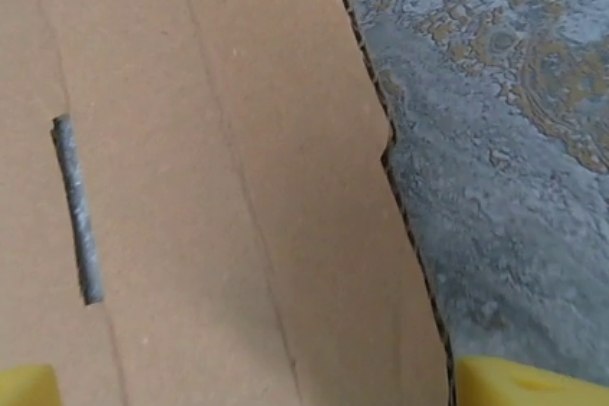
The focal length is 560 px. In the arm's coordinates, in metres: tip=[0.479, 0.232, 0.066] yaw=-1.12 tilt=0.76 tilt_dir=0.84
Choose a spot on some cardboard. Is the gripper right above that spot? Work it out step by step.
Cardboard: at (261, 341)
Where the gripper would land: (317, 364)
Error right in the picture ~ -0.014 m
Error up in the picture ~ 0.005 m
Picture right, in the arm's axes = (cos(yaw), sin(yaw)) = (cos(-1.12), sin(-1.12)) = (0.436, -0.900)
Picture up, in the arm's axes = (-sin(yaw), cos(yaw)) = (0.900, 0.436)
Move = error right * picture right + error up * picture up = -0.014 * (0.436, -0.900) + 0.005 * (0.900, 0.436) = (-0.002, 0.015) m
New position = tip + move = (0.479, 0.232) + (-0.002, 0.015) = (0.477, 0.247) m
Length of the move = sqrt((-0.002)**2 + 0.015**2) = 0.015 m
Lined up (within 0.02 m)? 0.015 < 0.02, so yes
